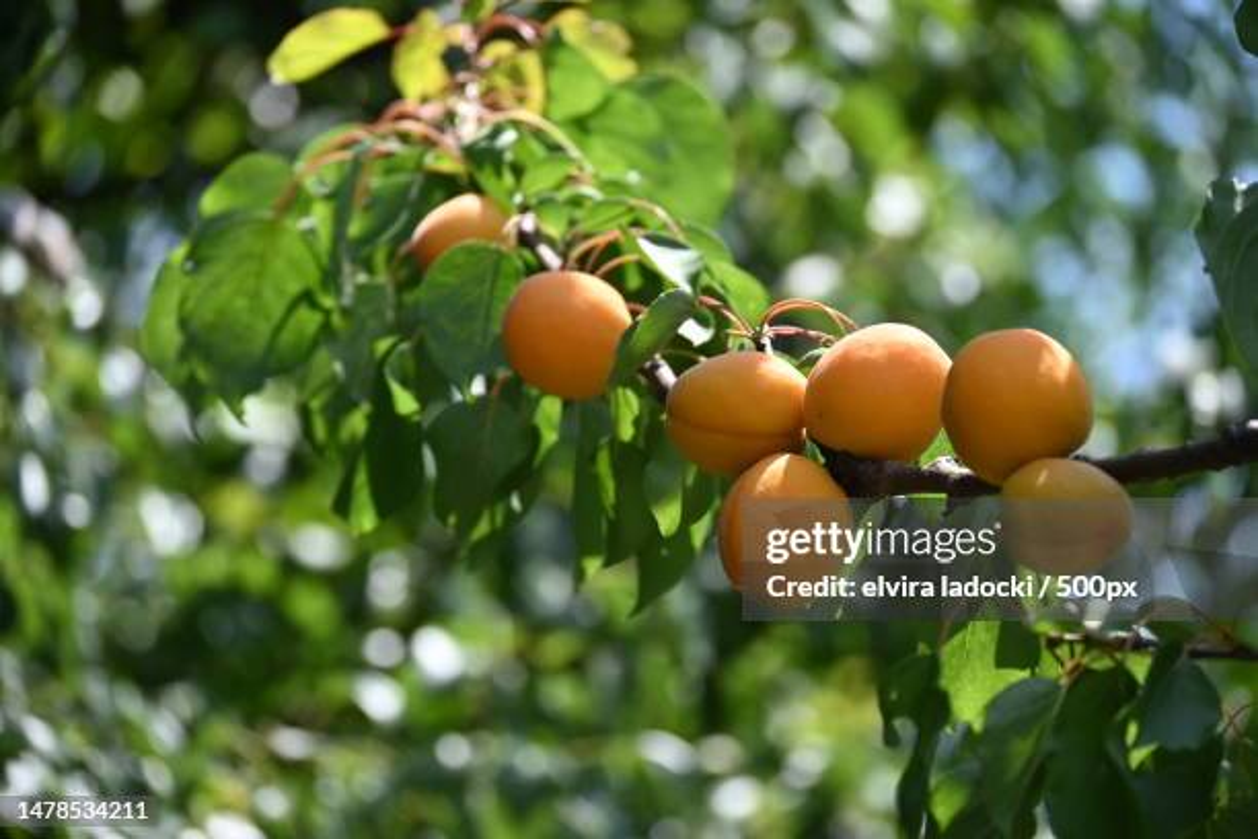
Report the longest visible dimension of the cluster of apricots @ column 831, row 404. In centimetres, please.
20.5cm.
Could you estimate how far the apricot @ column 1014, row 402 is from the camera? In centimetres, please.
70.0cm.
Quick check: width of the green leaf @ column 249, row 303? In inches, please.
1.9in.
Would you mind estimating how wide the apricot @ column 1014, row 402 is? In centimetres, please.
3.9cm.
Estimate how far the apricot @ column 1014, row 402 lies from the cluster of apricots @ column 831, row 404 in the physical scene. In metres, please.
0.053m.
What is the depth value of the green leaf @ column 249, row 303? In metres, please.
0.931m.
